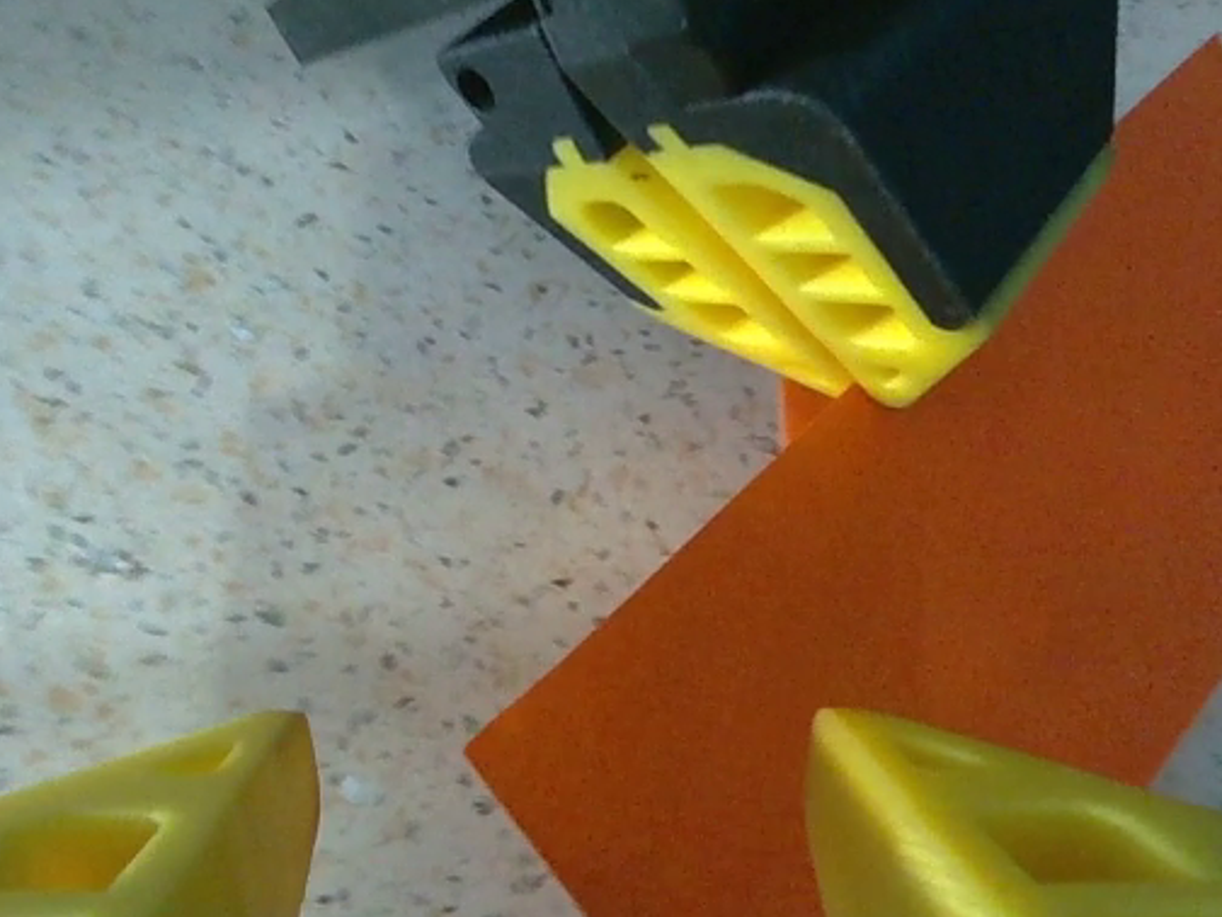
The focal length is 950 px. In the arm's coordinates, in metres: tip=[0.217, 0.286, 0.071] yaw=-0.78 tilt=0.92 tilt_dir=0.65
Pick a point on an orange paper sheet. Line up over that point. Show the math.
Orange paper sheet: pixel (1031, 561)
Going straight down, the gripper lands at: (540, 771)
Offset right in the picture ≈ 0.076 m
Offset up in the picture ≈ 0.030 m
Picture right, in the arm's axes = (cos(yaw), sin(yaw)) = (cos(-0.78), sin(-0.78)) = (0.711, -0.703)
Picture up, in the arm's axes = (-sin(yaw), cos(yaw)) = (0.703, 0.711)
Move = offset right · picture right + offset up · picture up = 0.076 · (0.711, -0.703) + 0.030 · (0.703, 0.711) = (0.075, -0.032) m
New position = tip + move = (0.217, 0.286) + (0.075, -0.032) = (0.292, 0.254) m
Length of the move = √(0.075² + (-0.032)²) = 0.082 m
Lined up before the move (within 0.02 m)? 0.082 ≥ 0.02, so no
